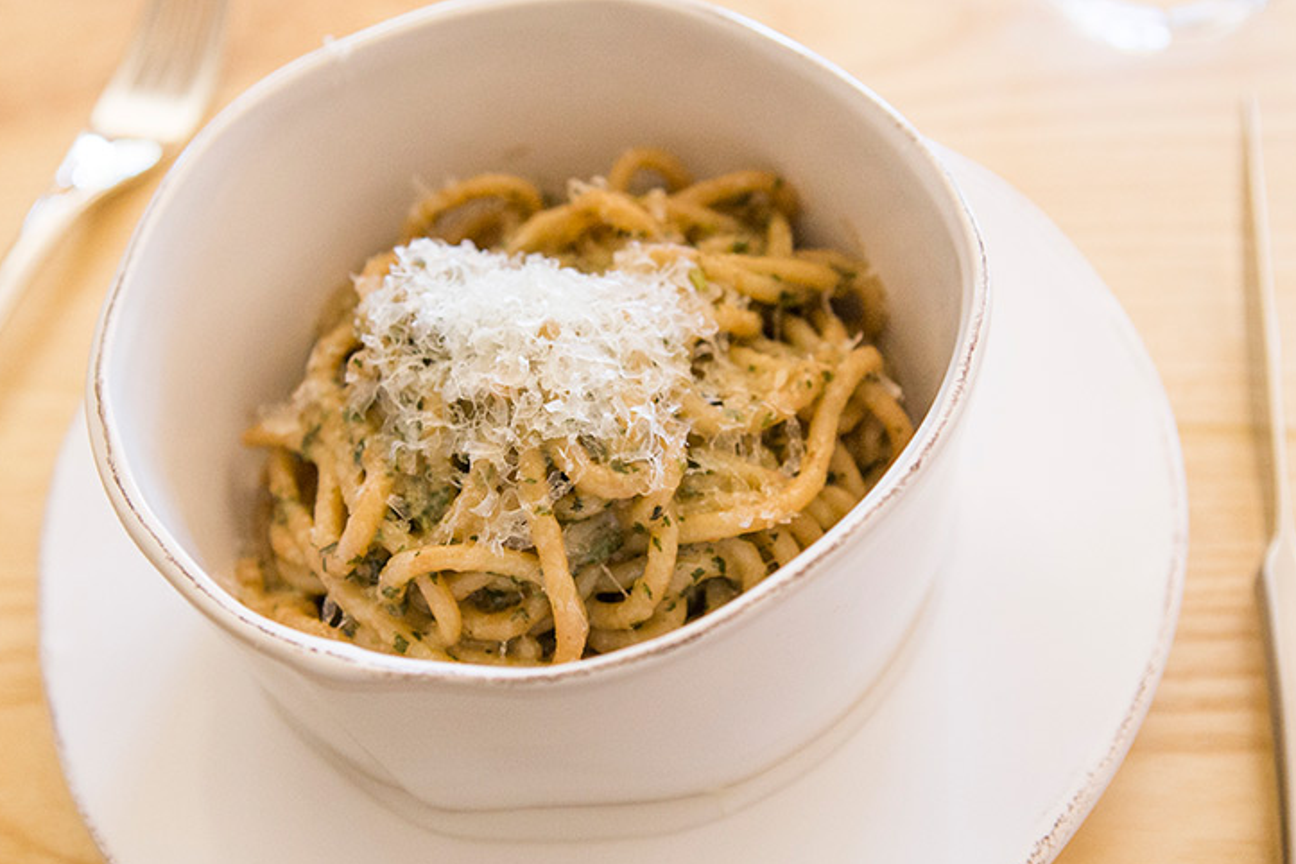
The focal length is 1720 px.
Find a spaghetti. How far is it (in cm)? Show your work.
Pixel: (570, 418)
Edge pixels: (237, 574), (877, 294)
Apparent size = √((877 − 237)² + (574 − 294)²) = 699 px
Real size ≈ 12.2 cm
Distance = focal length × real size / apparent size = 1720 × 12.2 / 699 = 30.0 cm
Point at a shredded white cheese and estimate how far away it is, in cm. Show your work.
Pixel: (531, 354)
Edge pixels: (359, 354), (714, 336)
Apparent size = √((714 − 359)² + (354 − 336)²) = 355 px
Real size ≈ 6.1 cm
Distance = focal length × real size / apparent size = 1720 × 6.1 / 355 = 29.6 cm
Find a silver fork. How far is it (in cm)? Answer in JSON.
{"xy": [81, 181], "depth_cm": 40.0}
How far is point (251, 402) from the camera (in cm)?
33.1
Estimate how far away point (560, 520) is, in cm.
29.6
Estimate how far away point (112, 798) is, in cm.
28.6
